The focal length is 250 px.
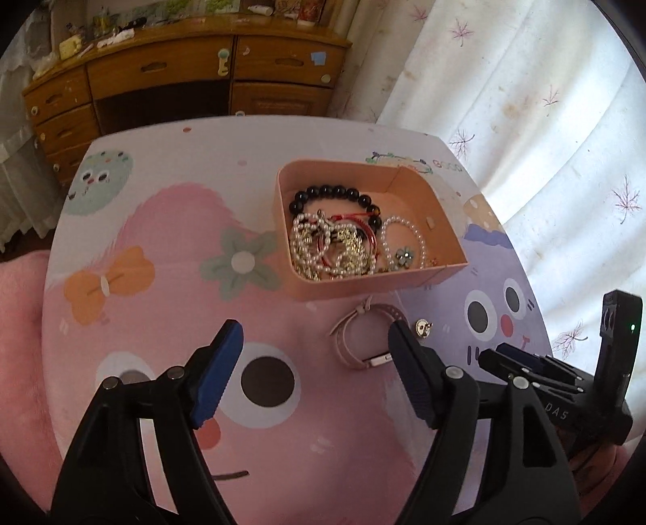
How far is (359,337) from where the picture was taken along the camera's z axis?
0.683 feet

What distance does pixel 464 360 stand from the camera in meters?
0.22

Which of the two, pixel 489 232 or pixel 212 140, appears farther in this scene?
pixel 489 232

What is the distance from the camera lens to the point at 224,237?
22.4 cm

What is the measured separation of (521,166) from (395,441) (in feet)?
1.48

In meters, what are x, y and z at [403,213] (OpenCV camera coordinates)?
(0.109, -0.050, 0.296)

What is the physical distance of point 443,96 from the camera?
41.2 cm

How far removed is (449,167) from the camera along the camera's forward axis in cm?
40.4

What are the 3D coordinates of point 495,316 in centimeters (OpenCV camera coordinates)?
(23.8, 8.4, 26.0)

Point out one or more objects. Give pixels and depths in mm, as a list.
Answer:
- cartoon-print bench [162, 194]: 229 mm
- pink looped watch strap [363, 339]: 208 mm

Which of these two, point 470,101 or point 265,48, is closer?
point 470,101

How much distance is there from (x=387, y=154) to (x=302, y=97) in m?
0.54

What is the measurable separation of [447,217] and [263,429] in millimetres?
268

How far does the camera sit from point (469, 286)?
0.889 feet

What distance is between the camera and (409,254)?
24.7 centimetres

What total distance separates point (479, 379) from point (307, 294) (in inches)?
8.81

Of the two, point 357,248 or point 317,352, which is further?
point 357,248

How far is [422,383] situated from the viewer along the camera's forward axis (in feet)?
0.23
